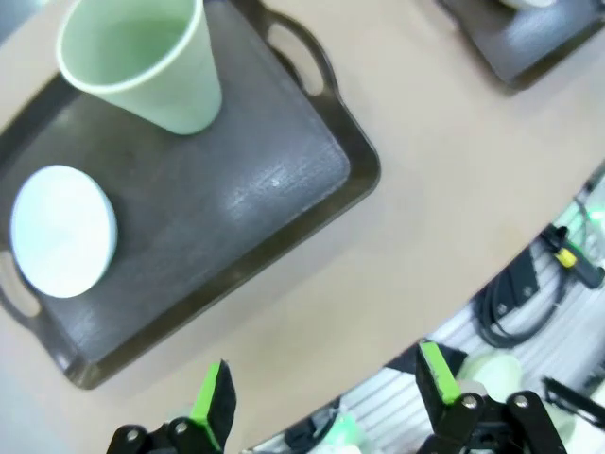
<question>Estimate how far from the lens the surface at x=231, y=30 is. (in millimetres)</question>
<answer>The depth is 286 mm.</answer>
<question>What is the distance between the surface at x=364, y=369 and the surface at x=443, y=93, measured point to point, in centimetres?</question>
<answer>31.8 cm</answer>
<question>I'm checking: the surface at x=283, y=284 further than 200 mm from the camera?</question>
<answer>yes</answer>
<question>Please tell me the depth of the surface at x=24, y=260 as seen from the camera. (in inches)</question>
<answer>It's 9.5 in away.</answer>
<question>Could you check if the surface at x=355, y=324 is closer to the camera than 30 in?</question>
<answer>yes</answer>
